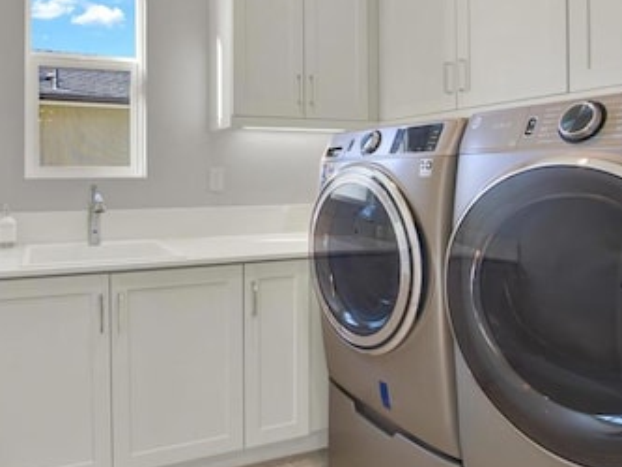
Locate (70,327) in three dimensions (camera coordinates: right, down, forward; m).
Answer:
(-0.85, 0.33, 1.76)

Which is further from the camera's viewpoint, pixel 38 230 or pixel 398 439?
pixel 38 230

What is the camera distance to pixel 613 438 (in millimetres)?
1163

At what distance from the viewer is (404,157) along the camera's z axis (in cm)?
159

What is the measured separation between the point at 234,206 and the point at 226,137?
0.37 m

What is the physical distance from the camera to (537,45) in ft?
6.45

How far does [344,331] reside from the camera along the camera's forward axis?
187 cm

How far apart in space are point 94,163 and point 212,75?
741 mm

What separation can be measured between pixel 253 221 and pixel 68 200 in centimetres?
95

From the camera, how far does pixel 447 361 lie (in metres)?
1.51

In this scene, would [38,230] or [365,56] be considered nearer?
[38,230]

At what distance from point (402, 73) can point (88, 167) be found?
160cm

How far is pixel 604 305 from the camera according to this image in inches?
46.6

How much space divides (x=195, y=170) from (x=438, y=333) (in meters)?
1.54

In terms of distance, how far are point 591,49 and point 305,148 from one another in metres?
1.46

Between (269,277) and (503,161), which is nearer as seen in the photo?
(503,161)

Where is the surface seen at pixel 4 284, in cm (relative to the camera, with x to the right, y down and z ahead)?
(-103, 17, 163)

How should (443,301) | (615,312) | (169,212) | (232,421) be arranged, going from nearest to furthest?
1. (615,312)
2. (443,301)
3. (232,421)
4. (169,212)

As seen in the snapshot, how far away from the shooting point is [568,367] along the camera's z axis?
1253 millimetres

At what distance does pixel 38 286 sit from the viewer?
1684mm

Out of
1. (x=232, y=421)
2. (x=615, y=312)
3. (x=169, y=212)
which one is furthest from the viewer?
(x=169, y=212)

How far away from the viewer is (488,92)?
2.16m

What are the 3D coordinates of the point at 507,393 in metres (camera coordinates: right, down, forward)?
(0.45, 0.37, 1.36)
